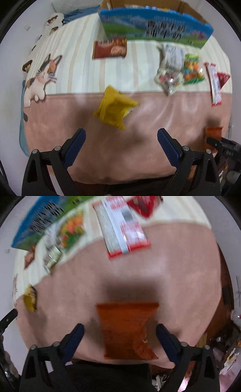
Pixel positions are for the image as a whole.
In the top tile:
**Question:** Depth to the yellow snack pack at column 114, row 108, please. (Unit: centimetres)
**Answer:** The yellow snack pack at column 114, row 108 sits about 19.2 centimetres away.

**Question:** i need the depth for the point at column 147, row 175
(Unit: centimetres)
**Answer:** The depth is 18.3 centimetres.

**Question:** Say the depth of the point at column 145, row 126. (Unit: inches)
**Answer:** 7.5 inches, roughly.

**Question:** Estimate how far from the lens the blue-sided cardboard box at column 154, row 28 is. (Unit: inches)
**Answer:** About 6.7 inches from the camera.

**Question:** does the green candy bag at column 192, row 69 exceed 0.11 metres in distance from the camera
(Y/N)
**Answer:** Y

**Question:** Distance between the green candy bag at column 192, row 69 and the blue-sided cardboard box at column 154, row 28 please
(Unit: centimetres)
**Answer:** approx 14.8 centimetres

